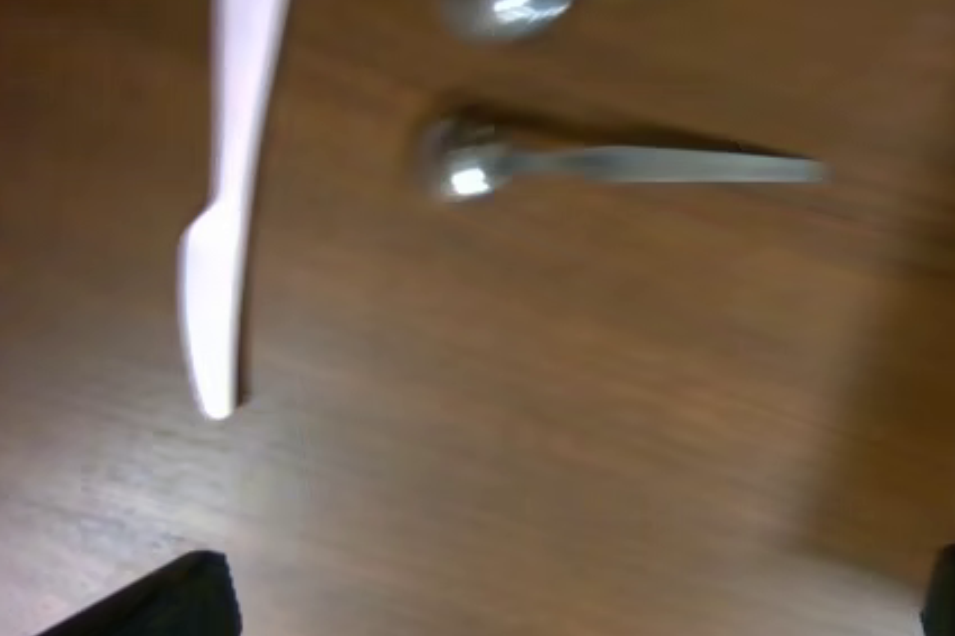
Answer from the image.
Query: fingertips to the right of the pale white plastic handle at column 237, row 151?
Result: Yes.
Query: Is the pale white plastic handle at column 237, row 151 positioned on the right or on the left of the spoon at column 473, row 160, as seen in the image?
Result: left
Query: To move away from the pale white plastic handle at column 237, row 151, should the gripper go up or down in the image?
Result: down
